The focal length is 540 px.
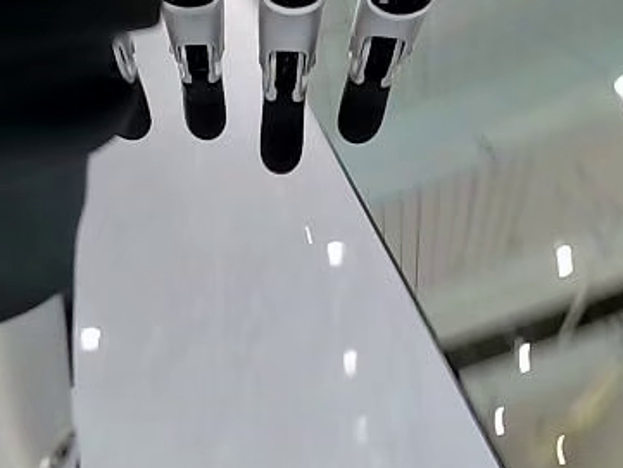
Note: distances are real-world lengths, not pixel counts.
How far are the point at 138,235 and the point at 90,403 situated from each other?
7.86 inches

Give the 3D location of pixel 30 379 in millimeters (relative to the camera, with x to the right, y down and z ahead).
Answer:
(-34, 18, 62)

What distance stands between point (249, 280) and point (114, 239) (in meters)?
0.168

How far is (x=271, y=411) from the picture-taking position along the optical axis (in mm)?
511

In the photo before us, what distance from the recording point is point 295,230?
63.1 centimetres

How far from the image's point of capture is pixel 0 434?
6.4cm

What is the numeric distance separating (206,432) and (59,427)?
1.504 feet

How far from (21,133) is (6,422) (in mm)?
39

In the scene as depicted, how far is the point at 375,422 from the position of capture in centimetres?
51.3

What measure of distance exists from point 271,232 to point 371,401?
0.718 ft

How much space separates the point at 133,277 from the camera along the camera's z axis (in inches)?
23.11

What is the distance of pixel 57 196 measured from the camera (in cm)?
5.5

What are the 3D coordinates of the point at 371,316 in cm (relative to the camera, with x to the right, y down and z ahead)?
(6.2, 8.7, 57.7)

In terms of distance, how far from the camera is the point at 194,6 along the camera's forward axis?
0.426 feet

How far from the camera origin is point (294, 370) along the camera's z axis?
0.537 meters

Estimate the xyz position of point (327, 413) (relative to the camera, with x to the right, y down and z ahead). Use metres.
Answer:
(0.014, 0.171, 0.514)

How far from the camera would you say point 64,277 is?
6.1 centimetres
